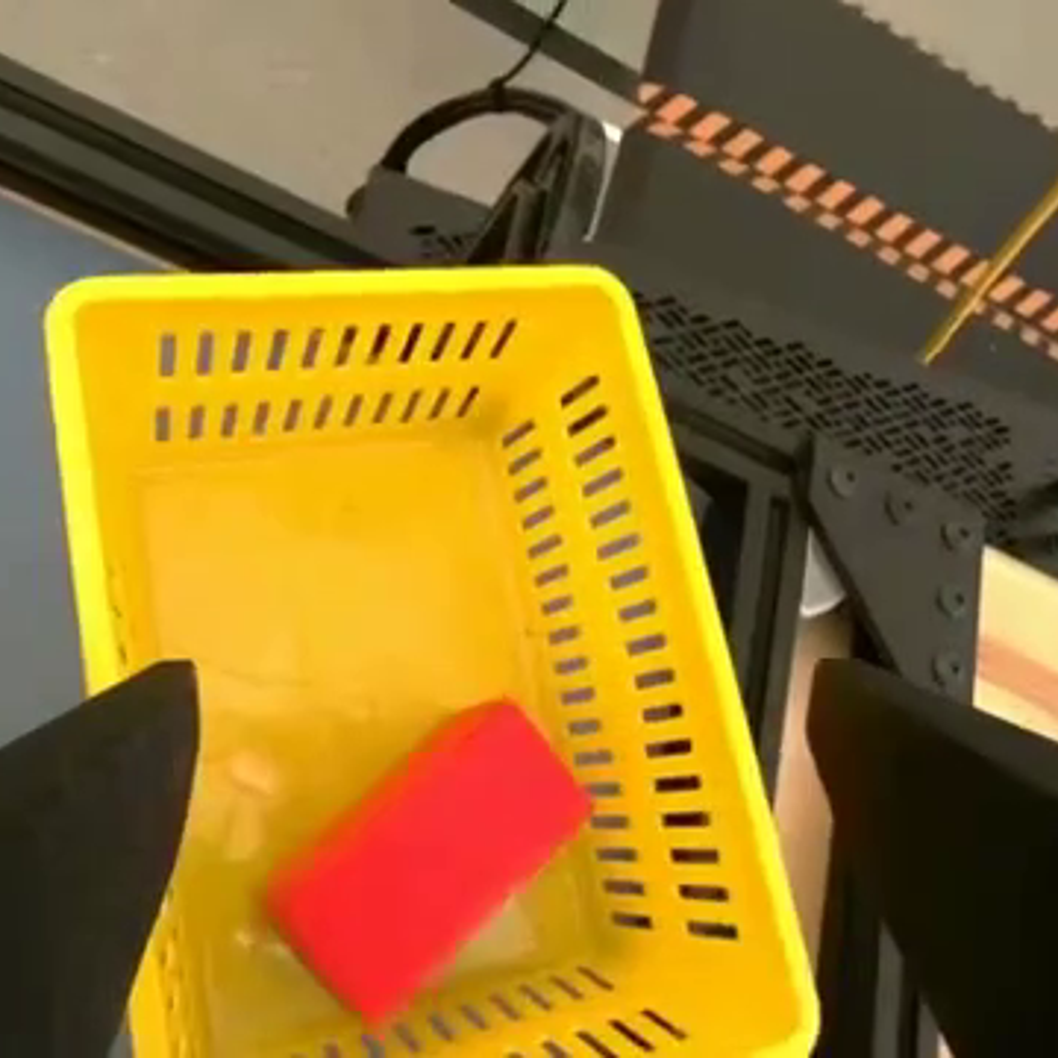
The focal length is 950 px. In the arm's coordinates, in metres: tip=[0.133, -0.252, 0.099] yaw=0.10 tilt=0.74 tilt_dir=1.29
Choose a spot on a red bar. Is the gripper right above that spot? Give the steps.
Red bar: at (430, 856)
Spot straight below the gripper: (302, 764)
Error right in the picture ≈ 0.020 m
Error up in the picture ≈ -0.018 m
Picture right, in the arm's axes = (cos(yaw), sin(yaw)) = (cos(0.10), sin(0.10)) = (0.995, 0.100)
Picture up, in the arm's axes = (-sin(yaw), cos(yaw)) = (-0.100, 0.995)
Move = error right * picture right + error up * picture up = 0.020 * (0.995, 0.100) + (-0.018) * (-0.100, 0.995) = (0.022, -0.016) m
New position = tip + move = (0.133, -0.252) + (0.022, -0.016) = (0.155, -0.268) m
Length of the move = sqrt(0.022^2 + (-0.016)^2) = 0.027 m
Lined up (within 0.02 m)? 0.027 >= 0.02, so no
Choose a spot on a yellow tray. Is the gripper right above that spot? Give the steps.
Yellow tray: at (407, 653)
Spot straight below the gripper: (302, 764)
Error right in the picture ≈ 0.024 m
Error up in the picture ≈ 0.026 m
Picture right, in the arm's axes = (cos(yaw), sin(yaw)) = (cos(0.10), sin(0.10)) = (0.995, 0.100)
Picture up, in the arm's axes = (-sin(yaw), cos(yaw)) = (-0.100, 0.995)
Move = error right * picture right + error up * picture up = 0.024 * (0.995, 0.100) + 0.026 * (-0.100, 0.995) = (0.021, 0.028) m
New position = tip + move = (0.133, -0.252) + (0.021, 0.028) = (0.154, -0.224) m
Length of the move = sqrt(0.021^2 + 0.028^2) = 0.035 m
Lined up (within 0.02 m)? 0.035 >= 0.02, so no
